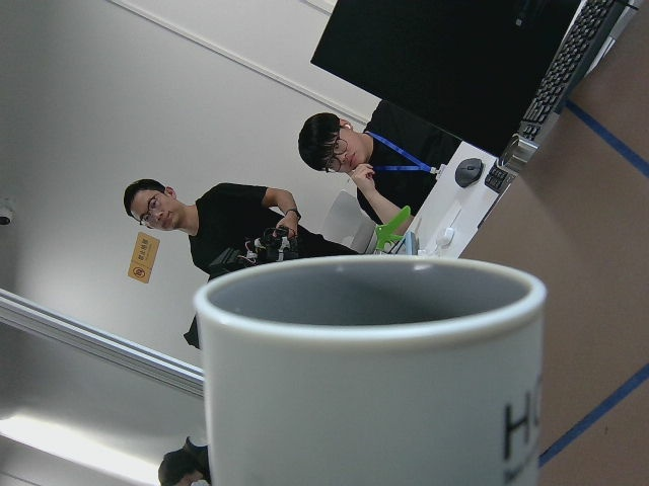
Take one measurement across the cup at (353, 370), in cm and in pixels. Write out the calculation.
Physical size ~ 7.4 cm
Endpoints: (204, 370), (541, 370)
Apparent size = 541 - 204 = 337 px
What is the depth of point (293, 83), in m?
2.557
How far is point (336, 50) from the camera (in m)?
0.661
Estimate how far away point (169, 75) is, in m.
2.582
